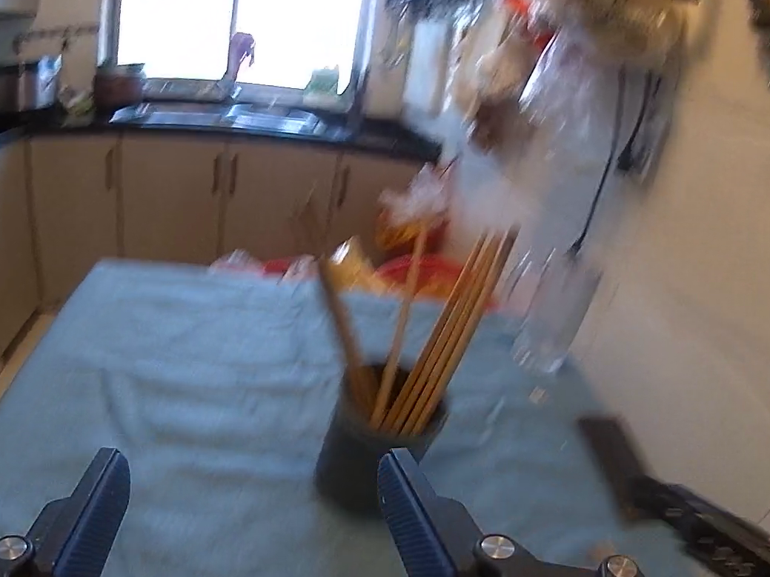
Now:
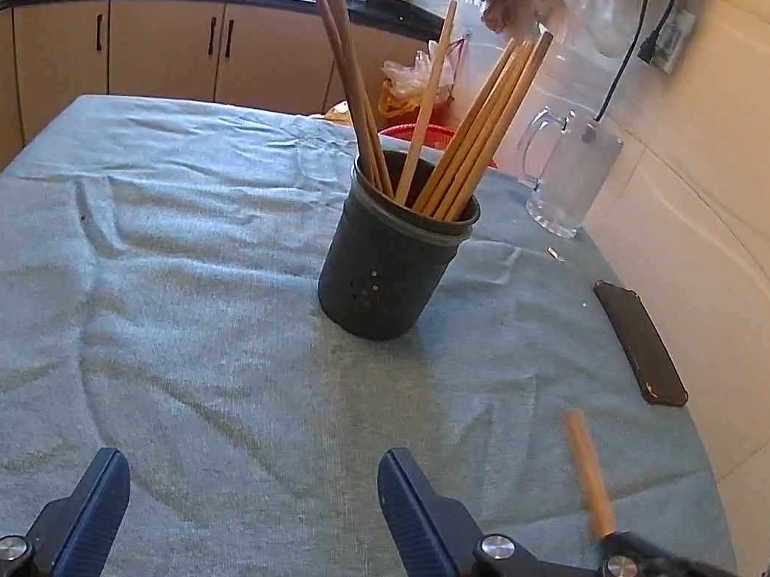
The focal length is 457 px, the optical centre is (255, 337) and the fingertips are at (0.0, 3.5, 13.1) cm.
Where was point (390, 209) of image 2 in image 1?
[369, 424]
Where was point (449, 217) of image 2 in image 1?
[420, 423]
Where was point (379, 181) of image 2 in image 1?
[360, 396]
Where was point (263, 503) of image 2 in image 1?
out of view
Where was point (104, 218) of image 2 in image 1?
[127, 410]
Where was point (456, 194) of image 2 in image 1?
[428, 394]
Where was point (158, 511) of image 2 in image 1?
out of view
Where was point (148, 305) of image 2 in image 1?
[170, 498]
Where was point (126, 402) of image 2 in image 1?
out of view
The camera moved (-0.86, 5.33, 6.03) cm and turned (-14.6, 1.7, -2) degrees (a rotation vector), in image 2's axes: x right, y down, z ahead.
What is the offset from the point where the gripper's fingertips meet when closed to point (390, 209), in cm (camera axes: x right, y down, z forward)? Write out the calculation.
Match in image 1: (369, 424)
Lens distortion: too large to triangulate
Depth by eye ≈ 22.8 cm
Right of the camera ≈ 7.1 cm
Down from the camera ≈ -6.7 cm
Offset = (right, down, depth) - fingertips = (7.1, -6.7, 22.8) - (0.0, 3.5, 13.1) = (7.1, -10.2, 9.7) cm
Between the fingers? no
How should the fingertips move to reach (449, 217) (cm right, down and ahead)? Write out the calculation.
Match in image 1: (420, 423)
Lens distortion: too large to triangulate
Depth by eye ≈ 25.7 cm
Right of the camera ≈ 12.0 cm
Down from the camera ≈ -7.4 cm
Offset = (right, down, depth) - fingertips = (12.0, -7.4, 25.7) - (0.0, 3.5, 13.1) = (12.0, -10.9, 12.6) cm
Between the fingers? no
